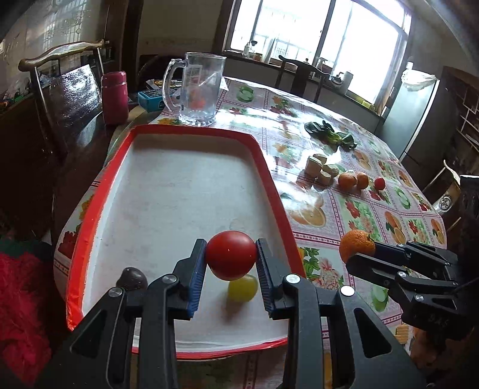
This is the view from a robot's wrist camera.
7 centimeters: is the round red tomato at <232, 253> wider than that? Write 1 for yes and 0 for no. 0
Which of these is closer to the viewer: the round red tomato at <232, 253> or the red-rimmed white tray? The round red tomato
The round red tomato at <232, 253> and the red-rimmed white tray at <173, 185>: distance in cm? 15.5 centimeters
